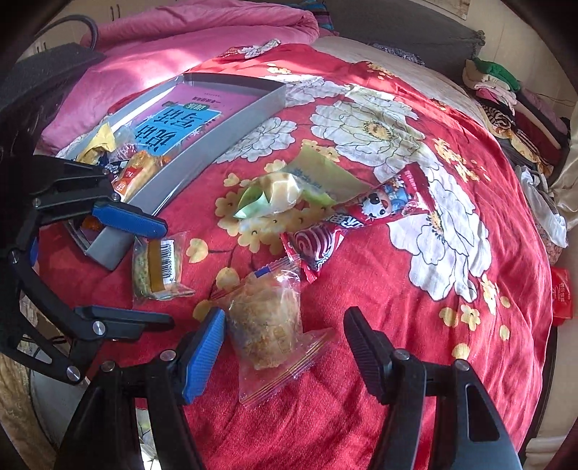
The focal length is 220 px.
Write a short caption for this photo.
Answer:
A robotic gripper reaches for wrapped snacks on a red floral bedsheet.
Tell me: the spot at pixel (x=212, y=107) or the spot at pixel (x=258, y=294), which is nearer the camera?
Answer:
spot at pixel (x=258, y=294)
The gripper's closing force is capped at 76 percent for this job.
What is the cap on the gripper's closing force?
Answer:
76 percent
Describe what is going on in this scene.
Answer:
Black gripper fingers reach over a bed covered with a red floral sheet, where several wrapped treats are lying. A grey box holding more packaged items and a handwritten blue sign sits on the left. Pink bedding is bunched up behind it, and folded fabrics are piled on the far right.
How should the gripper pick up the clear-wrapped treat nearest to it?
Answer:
Close gently around it and lift slowly, so the food inside isn't crushed and the wrapper doesn't slip.
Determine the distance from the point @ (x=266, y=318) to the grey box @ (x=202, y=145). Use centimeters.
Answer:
16.5
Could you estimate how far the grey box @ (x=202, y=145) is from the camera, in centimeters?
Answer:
17.8
